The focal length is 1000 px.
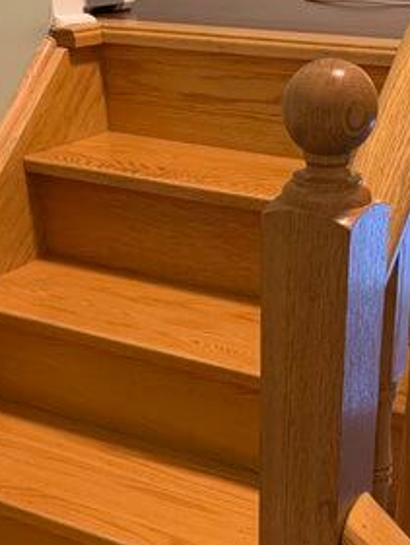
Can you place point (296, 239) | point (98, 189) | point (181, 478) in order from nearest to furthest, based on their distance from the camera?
point (296, 239) → point (181, 478) → point (98, 189)

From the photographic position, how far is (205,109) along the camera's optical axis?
2135 millimetres

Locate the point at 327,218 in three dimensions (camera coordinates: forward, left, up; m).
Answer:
(0.77, -0.09, 0.04)

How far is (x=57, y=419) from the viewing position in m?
1.90

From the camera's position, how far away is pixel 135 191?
1.95 meters

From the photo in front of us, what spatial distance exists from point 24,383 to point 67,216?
1.21ft

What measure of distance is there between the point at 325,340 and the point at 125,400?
1.05 metres

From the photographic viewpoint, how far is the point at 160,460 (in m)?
1.74

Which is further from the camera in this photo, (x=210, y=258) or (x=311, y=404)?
(x=210, y=258)

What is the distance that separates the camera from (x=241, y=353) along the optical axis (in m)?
1.65

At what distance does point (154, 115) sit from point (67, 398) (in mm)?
675

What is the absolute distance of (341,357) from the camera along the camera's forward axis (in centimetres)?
80

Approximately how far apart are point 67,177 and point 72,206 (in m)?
0.08

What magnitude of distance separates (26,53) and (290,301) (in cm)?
146

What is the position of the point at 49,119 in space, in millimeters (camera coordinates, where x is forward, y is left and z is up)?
(2125, 319, 315)

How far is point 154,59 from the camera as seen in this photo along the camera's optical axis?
2164 mm

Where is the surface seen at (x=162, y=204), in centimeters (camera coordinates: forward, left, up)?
(195, 8, 13)

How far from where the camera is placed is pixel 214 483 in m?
1.65

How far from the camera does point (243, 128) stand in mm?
2087

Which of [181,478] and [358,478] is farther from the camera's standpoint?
[181,478]

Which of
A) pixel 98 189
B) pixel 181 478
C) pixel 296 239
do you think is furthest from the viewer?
pixel 98 189

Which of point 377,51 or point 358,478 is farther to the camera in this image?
point 377,51

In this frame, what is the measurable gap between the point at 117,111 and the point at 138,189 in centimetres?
40
